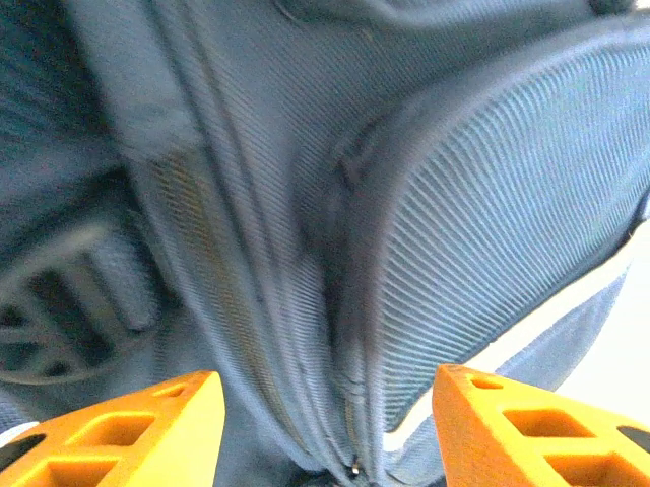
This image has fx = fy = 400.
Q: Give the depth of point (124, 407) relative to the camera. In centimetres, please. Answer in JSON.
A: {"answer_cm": 7.3}
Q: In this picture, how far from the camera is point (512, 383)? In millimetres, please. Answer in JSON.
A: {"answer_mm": 80}
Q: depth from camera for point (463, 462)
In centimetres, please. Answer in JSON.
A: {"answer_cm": 7.5}
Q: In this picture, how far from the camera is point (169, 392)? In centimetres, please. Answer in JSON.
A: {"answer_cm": 8.0}
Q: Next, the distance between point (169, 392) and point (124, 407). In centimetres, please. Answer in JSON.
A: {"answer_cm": 0.9}
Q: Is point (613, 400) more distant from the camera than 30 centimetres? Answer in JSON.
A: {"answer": true}
